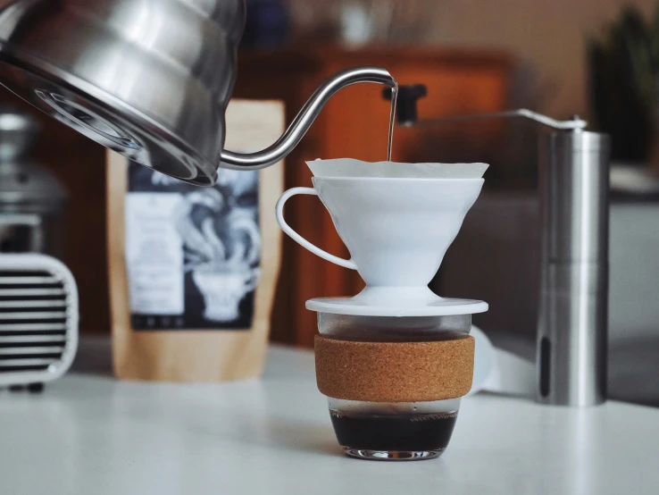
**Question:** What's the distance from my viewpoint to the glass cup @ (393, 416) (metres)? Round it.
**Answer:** 0.83 metres

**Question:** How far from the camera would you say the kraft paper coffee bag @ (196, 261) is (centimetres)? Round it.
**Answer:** 117 centimetres

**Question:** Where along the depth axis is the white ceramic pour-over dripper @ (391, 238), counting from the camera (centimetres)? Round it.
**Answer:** 83 centimetres

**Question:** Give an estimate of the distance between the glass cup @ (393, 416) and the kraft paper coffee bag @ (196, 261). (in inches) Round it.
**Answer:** 15 inches

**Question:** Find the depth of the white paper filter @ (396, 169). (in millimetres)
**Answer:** 834 millimetres

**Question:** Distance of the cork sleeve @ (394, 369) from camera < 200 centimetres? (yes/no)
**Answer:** yes

